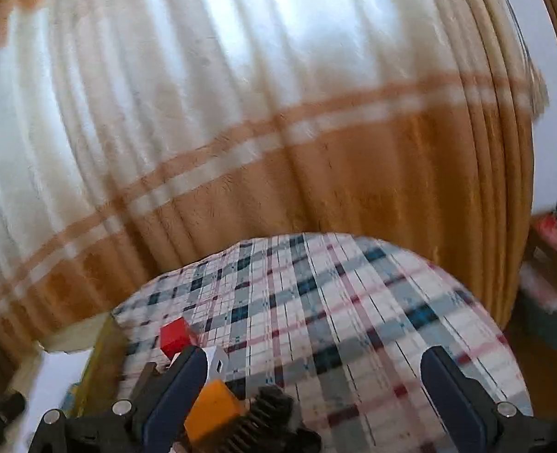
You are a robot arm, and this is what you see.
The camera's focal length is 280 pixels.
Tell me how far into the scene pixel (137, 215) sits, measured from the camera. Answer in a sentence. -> In this image, the depth of pixel (137, 215) is roughly 20.3 in.
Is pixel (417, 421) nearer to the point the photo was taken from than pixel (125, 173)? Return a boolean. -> True
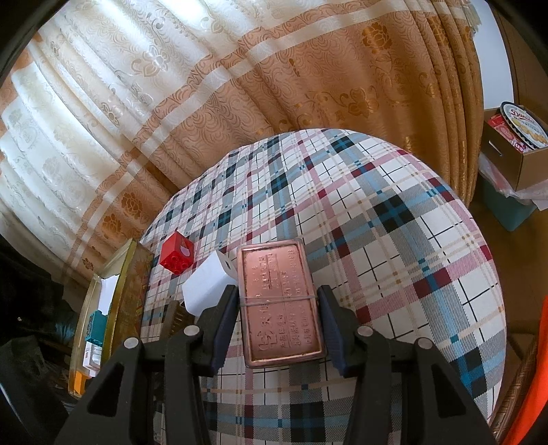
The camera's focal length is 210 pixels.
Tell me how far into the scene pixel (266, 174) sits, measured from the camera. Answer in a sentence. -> In this image, the depth of pixel (266, 174) is roughly 9.9 in.
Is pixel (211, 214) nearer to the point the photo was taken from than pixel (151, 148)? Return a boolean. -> True
